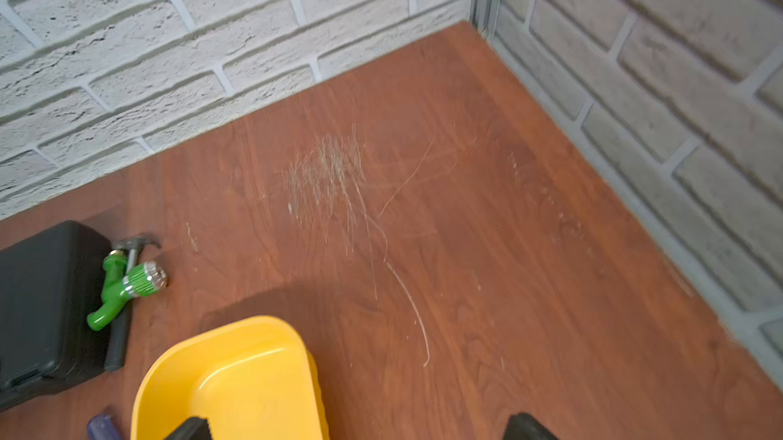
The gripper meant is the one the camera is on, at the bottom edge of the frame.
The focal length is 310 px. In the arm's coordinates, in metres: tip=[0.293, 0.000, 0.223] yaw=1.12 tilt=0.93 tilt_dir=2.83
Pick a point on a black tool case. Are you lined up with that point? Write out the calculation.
Black tool case: at (17, 348)
Going straight down, the gripper lands at: (402, 425)
Offset right in the picture ≈ -0.408 m
Offset up in the picture ≈ 0.063 m
Picture right, in the arm's axes = (cos(yaw), sin(yaw)) = (cos(1.12), sin(1.12)) = (0.436, 0.900)
Picture up, in the arm's axes = (-sin(yaw), cos(yaw)) = (-0.900, 0.436)
Move = offset right × picture right + offset up × picture up = -0.408 × (0.436, 0.900) + 0.063 × (-0.900, 0.436) = (-0.235, -0.340) m
Target = tip + move = (0.293, 0.000) + (-0.235, -0.340) = (0.058, -0.340) m
Distance to move = √((-0.235)² + (-0.340)²) = 0.413 m
Lined up (within 0.02 m)? 0.413 ≥ 0.02, so no
